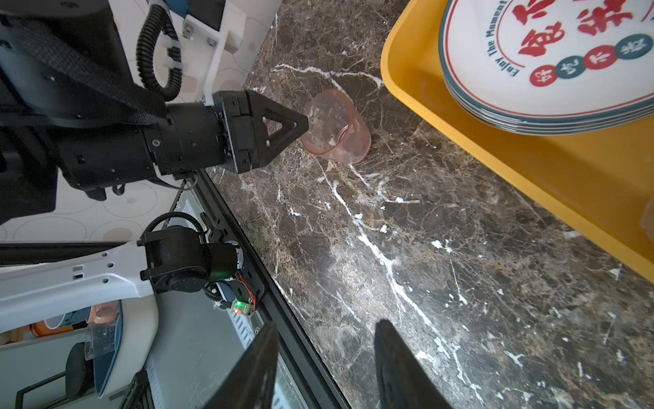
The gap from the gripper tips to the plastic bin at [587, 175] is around 0.254 metres.
